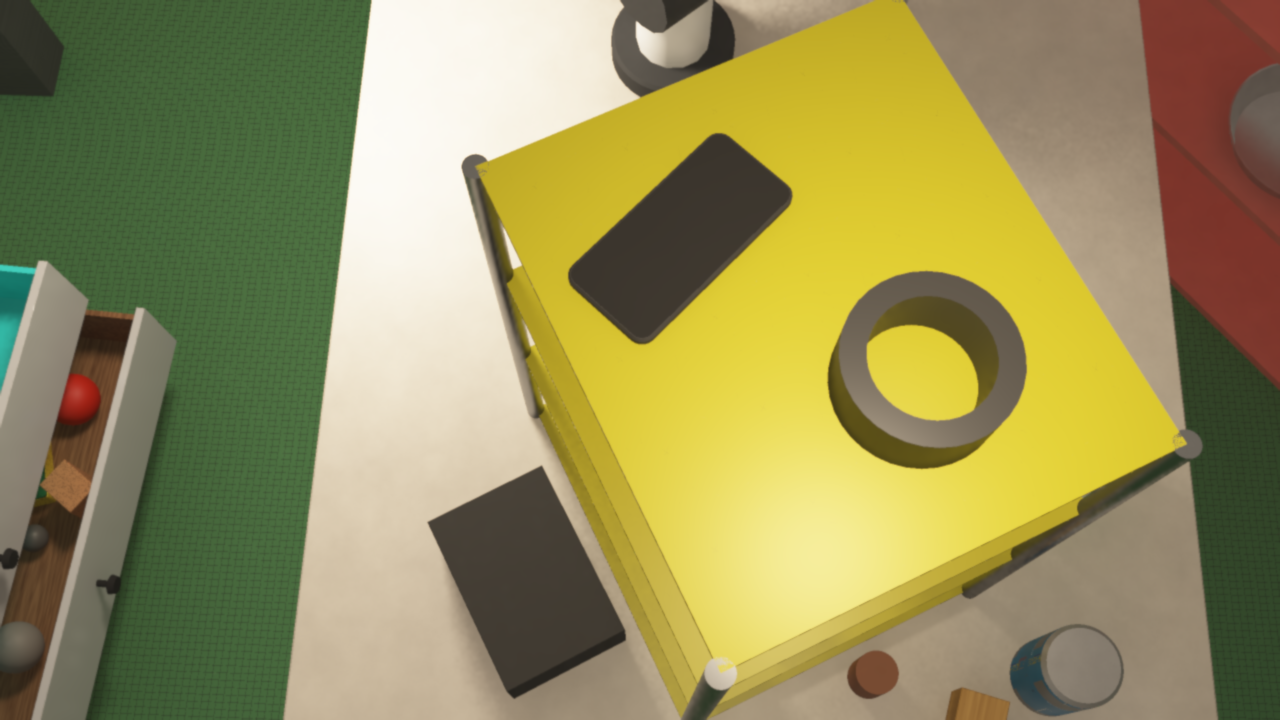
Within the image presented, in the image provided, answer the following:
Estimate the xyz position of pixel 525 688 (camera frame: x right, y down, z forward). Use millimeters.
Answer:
(-108, 310, 1210)

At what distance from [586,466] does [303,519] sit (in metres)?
1.036

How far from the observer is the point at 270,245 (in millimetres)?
2188

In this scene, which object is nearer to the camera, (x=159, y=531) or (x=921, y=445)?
(x=921, y=445)

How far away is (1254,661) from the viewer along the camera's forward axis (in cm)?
196.1

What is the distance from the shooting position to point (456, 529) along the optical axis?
3.996 ft

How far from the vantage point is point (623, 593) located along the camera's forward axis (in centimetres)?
126.7

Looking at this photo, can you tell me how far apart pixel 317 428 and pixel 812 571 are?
1.473 meters

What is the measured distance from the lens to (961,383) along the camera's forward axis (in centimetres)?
78.4

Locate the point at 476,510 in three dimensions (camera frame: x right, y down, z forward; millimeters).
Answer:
(-156, 144, 1224)

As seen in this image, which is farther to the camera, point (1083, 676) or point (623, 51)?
point (623, 51)

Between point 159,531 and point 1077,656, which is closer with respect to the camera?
point 1077,656

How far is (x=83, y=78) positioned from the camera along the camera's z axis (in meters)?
2.296

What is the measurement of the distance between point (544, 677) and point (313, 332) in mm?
1090

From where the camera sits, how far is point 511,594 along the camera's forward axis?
1.198 m

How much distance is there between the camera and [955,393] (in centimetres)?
78.2

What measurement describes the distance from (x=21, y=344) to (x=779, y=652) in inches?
47.12
